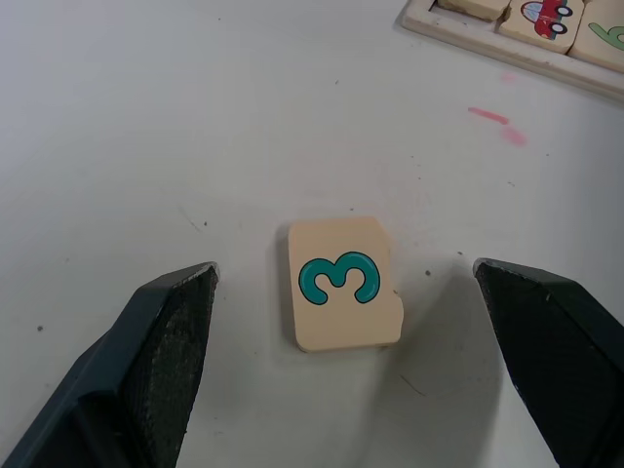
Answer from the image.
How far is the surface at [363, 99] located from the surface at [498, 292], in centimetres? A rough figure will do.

That's roughly 8 centimeters.

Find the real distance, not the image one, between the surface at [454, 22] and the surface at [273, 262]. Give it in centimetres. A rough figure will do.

Approximately 12 centimeters.

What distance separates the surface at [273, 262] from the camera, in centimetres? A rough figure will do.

It's about 10 centimeters away.

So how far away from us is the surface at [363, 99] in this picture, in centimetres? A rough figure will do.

Somewhere near 13 centimeters.

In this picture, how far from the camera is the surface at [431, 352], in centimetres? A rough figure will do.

About 10 centimeters.

